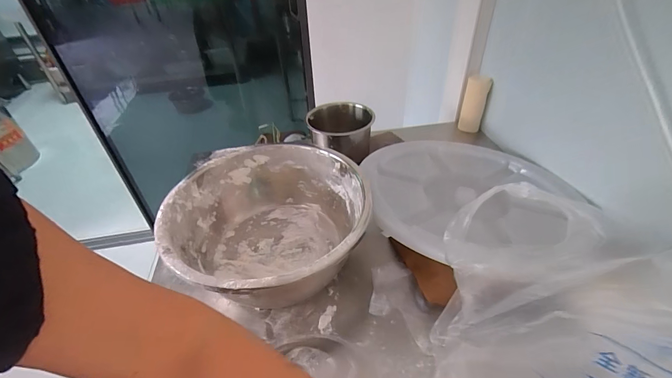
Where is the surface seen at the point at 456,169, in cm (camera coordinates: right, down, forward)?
(25.5, -4.2, 68.8)

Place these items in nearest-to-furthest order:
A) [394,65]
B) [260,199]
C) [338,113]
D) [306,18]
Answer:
1. [260,199]
2. [338,113]
3. [306,18]
4. [394,65]

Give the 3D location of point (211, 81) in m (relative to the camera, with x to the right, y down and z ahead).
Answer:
(-1.017, -0.878, 2.643)

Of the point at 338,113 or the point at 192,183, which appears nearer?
the point at 192,183

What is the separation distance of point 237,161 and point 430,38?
3.162 feet

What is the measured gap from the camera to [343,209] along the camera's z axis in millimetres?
626

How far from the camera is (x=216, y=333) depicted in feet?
0.909

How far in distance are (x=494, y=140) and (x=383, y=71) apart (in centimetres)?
71.5

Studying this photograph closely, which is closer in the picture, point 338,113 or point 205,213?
point 205,213

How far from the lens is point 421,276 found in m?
0.481

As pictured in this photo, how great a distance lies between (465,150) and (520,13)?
1.097 ft

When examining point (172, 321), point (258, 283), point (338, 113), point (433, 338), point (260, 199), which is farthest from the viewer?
point (338, 113)

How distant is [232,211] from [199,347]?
0.392 metres

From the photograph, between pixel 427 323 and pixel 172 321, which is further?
pixel 427 323

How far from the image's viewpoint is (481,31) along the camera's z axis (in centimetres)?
84.8

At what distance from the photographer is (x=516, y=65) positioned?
0.776 metres

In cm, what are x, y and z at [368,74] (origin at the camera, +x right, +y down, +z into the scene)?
(14.8, -52.0, 146.7)

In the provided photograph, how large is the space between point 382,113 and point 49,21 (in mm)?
1294

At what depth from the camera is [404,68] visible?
1397 millimetres

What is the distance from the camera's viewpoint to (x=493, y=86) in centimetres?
80.4

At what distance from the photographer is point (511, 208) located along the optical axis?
1.852 feet

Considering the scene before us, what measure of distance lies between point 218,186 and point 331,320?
32.0cm

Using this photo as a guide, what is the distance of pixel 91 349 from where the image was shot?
0.208 meters
